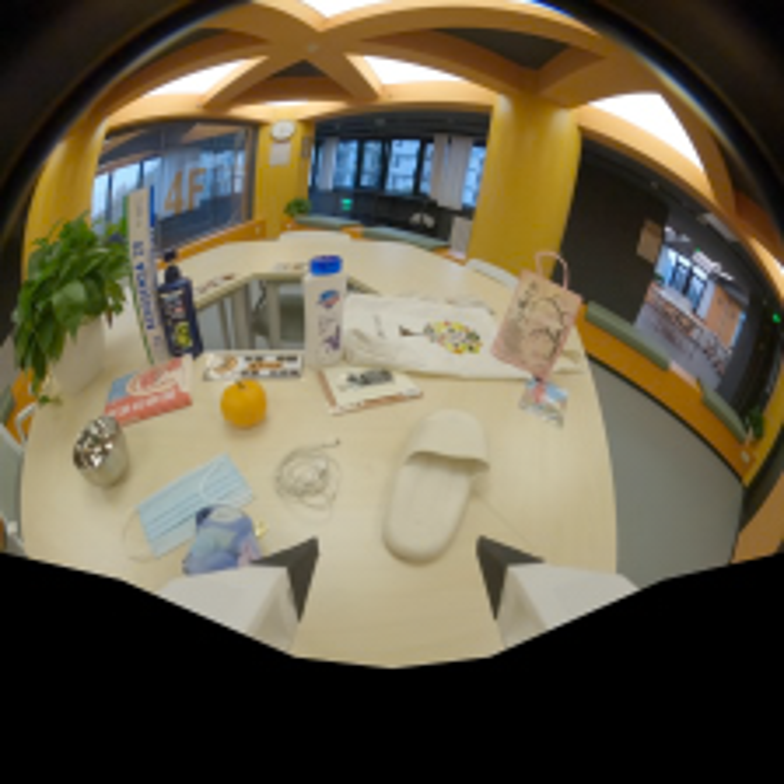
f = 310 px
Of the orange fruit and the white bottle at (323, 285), the white bottle is taller.
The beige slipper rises 2.0 inches from the tabletop.
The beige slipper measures 3.5 inches across.
